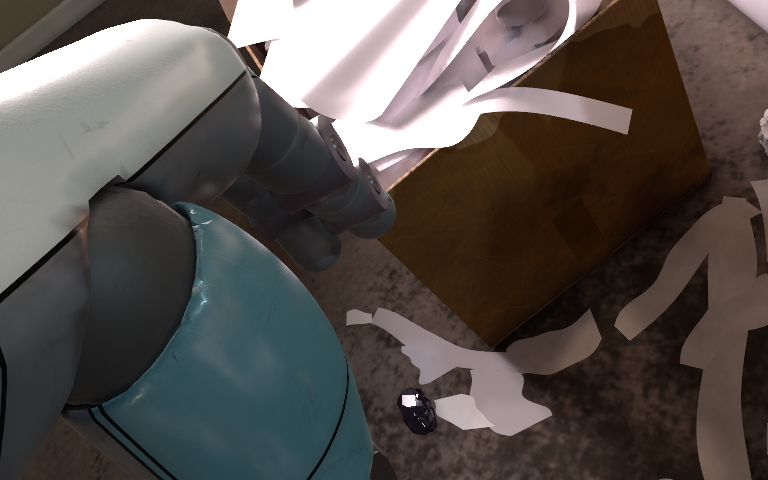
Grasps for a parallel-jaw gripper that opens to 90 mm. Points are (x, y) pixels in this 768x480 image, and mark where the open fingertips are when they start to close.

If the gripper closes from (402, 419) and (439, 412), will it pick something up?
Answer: Yes

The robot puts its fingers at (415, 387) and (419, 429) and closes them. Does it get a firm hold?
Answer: No

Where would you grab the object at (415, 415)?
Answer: [[402, 423], [436, 401]]

